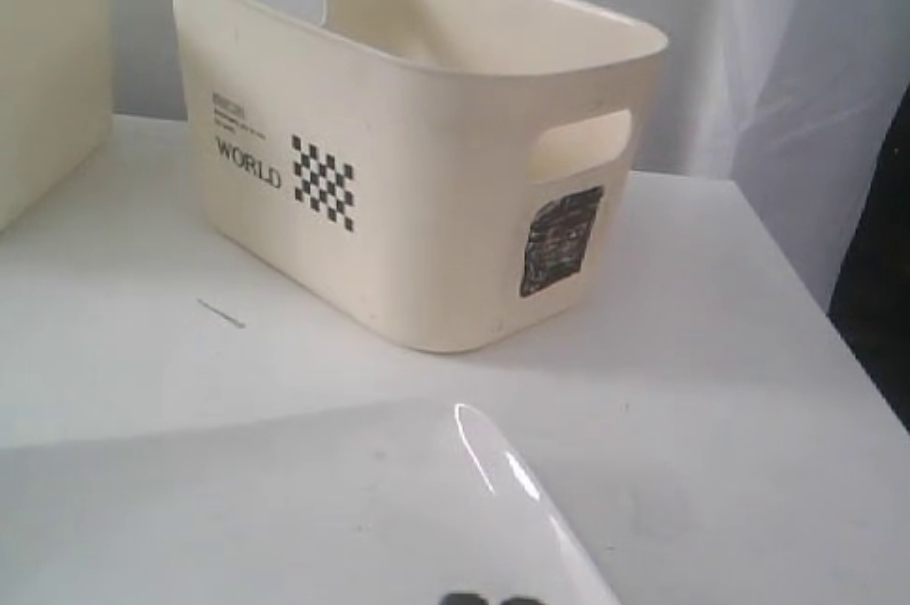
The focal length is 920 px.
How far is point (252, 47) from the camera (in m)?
0.437
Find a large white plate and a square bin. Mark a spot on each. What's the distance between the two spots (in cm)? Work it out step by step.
Large white plate: pixel (175, 600), depth ≈ 32.4 cm
Square bin: pixel (420, 158), depth ≈ 39.3 cm
Gap in the image plane ≈ 19.0 cm
Depth gap = 39.3 − 32.4 = 6.9 cm
Straight-line distance = √(gap in the image plane² + depth gap²) = √(19.0² + 6.9²) = 20.2 cm
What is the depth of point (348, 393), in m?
0.441
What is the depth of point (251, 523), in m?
0.359
